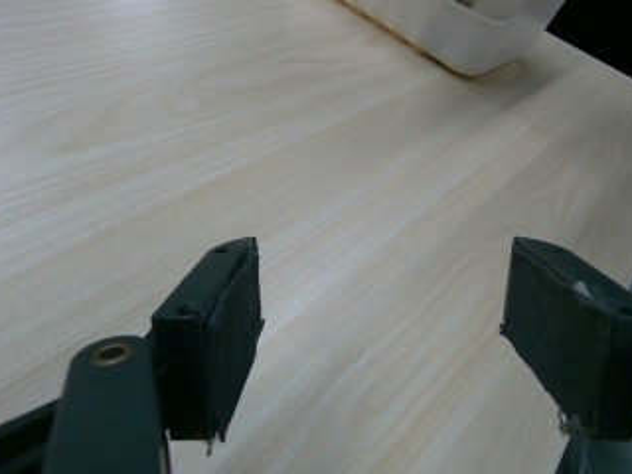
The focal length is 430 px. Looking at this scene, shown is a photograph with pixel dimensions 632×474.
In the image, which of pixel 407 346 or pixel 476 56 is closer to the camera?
pixel 407 346

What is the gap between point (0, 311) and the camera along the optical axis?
15.6cm

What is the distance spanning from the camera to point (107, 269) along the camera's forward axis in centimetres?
17.4

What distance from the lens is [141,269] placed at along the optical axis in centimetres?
17.7

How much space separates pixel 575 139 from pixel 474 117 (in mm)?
89

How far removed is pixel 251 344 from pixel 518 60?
427 mm

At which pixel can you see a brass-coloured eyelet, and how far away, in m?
(113, 352), 0.071 m

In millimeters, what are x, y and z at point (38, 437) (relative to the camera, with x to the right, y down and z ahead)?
(-39, 28, 63)

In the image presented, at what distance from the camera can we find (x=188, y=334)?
0.229 feet

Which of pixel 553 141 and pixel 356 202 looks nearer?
pixel 356 202

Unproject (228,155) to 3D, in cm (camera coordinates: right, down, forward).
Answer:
(-4.6, -4.3, 23.1)

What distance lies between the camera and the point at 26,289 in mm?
163

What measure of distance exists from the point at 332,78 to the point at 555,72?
252 mm

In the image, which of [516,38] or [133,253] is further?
[516,38]

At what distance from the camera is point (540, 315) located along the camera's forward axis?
0.084 m

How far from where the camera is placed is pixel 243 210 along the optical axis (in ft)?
0.684

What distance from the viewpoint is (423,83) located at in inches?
13.01

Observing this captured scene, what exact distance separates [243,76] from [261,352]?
7.55 inches
